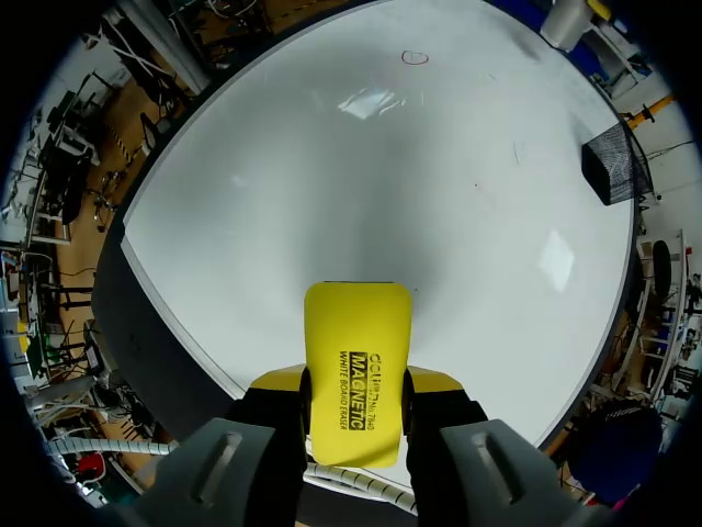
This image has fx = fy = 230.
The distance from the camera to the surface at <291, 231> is 16.9 cm.
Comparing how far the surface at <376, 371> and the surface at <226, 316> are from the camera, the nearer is the surface at <376, 371>.
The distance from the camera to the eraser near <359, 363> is 9.1 cm.
